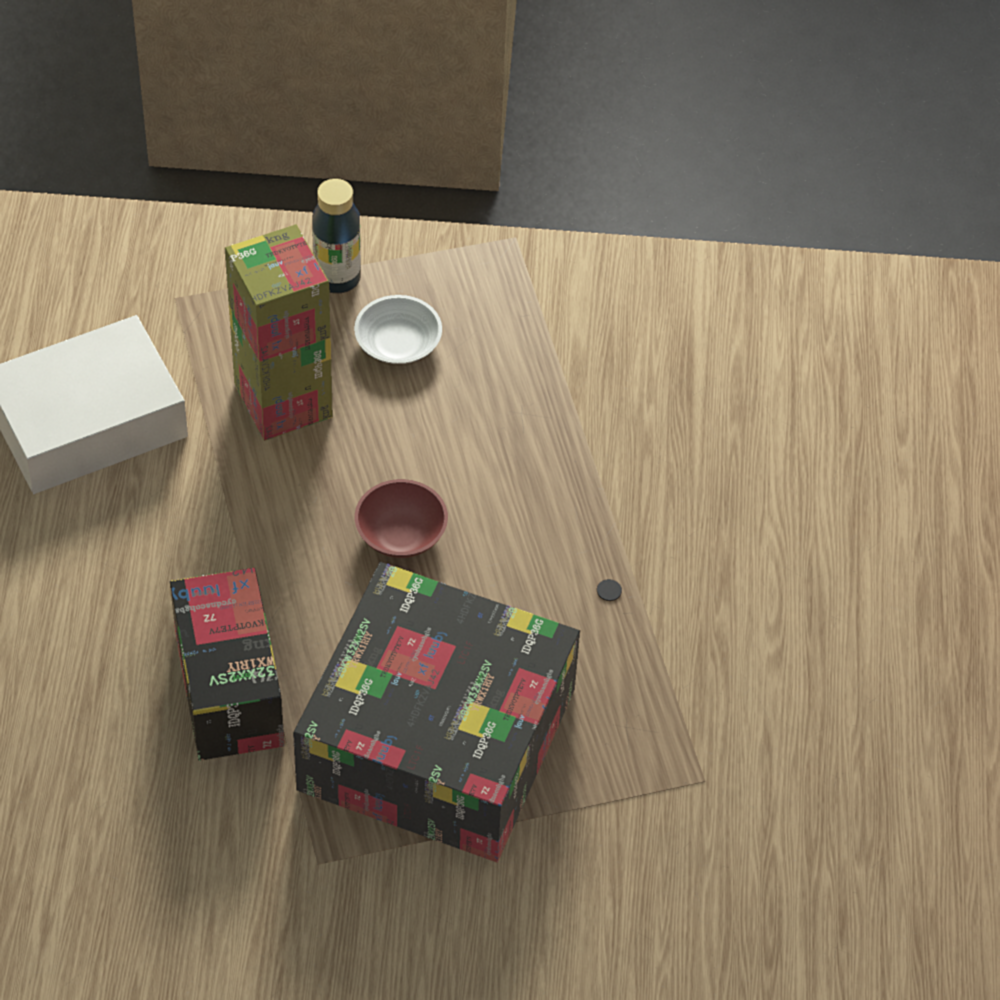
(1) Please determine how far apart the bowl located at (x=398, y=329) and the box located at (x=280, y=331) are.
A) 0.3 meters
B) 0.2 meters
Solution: B) 0.2 meters
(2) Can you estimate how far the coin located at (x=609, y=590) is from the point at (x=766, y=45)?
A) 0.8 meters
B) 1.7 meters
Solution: B) 1.7 meters
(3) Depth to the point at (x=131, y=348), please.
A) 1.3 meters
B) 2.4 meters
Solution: B) 2.4 meters
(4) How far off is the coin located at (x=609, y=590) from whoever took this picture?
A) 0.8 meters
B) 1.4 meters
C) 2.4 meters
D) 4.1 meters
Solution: C) 2.4 meters
